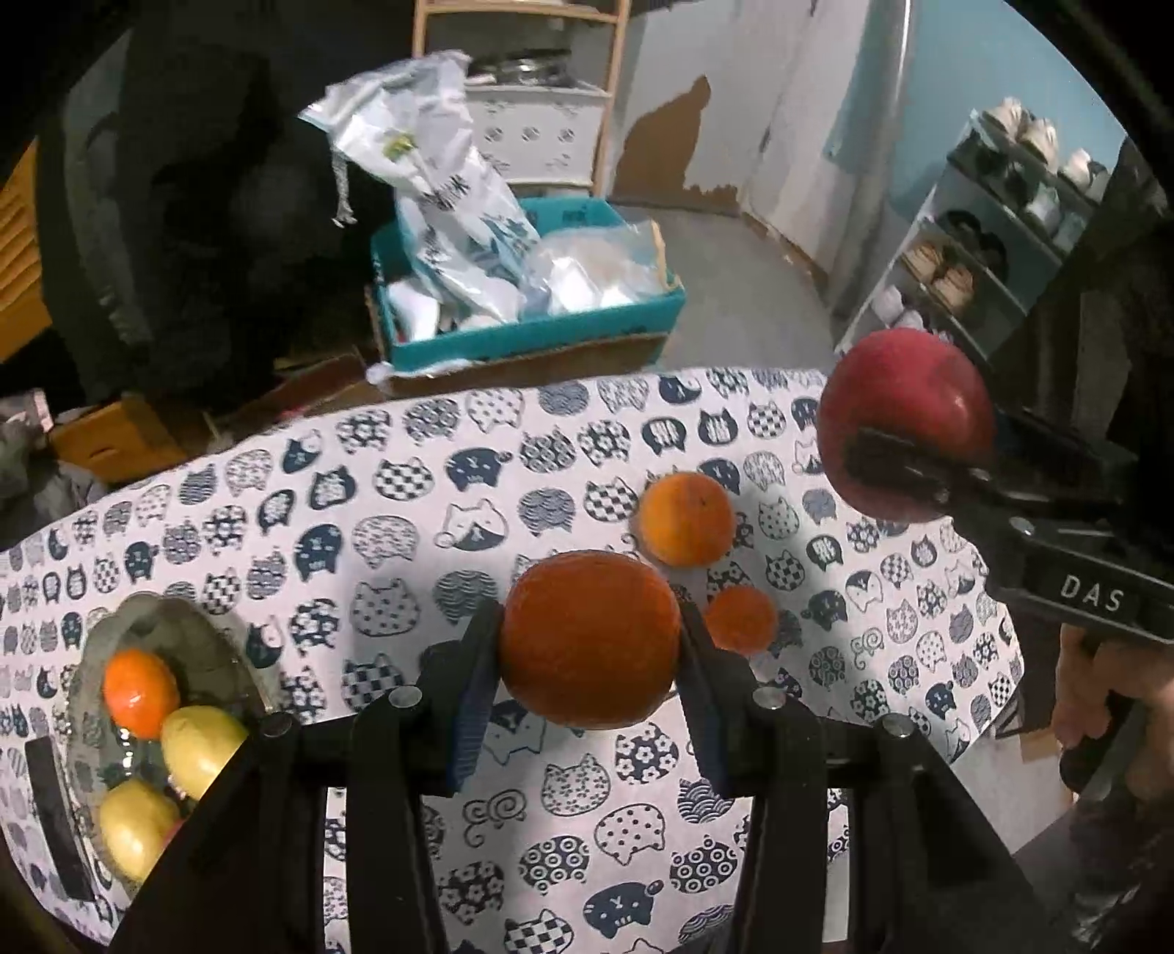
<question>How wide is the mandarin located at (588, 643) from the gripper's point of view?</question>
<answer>4.1 centimetres.</answer>
